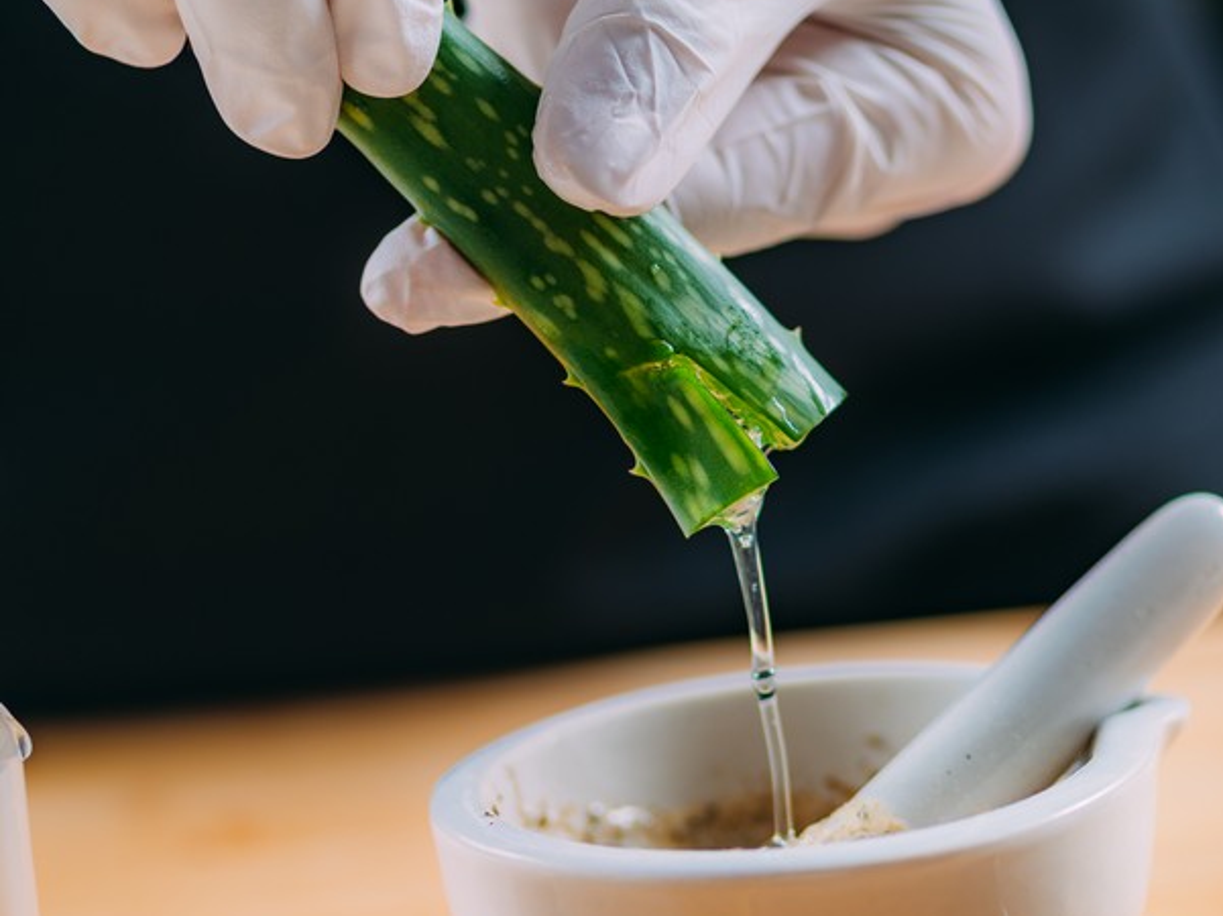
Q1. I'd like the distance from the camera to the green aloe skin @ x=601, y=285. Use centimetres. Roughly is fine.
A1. About 56 centimetres.

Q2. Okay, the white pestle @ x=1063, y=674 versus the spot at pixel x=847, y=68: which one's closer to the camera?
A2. Pretty sure it's the white pestle @ x=1063, y=674.

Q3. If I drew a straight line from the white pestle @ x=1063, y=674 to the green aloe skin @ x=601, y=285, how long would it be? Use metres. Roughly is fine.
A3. About 0.09 metres.

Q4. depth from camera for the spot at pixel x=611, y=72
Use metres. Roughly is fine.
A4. 0.58 metres.

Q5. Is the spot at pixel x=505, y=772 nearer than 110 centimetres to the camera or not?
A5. yes

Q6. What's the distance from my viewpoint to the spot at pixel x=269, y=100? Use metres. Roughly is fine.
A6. Maybe 0.57 metres.

